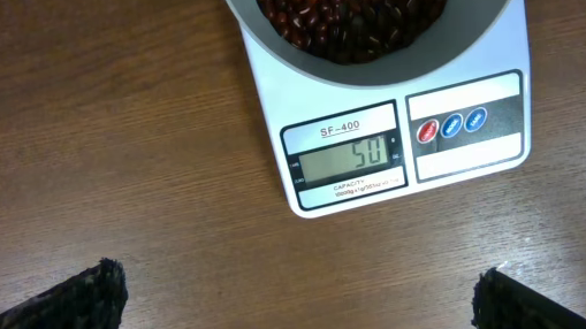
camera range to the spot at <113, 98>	229mm
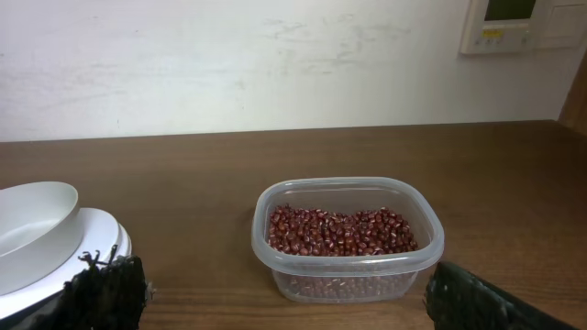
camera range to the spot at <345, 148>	548mm
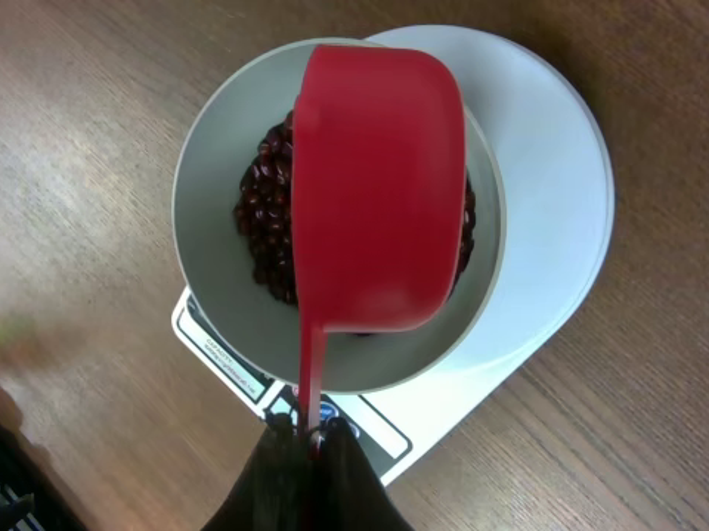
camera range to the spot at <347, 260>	86mm
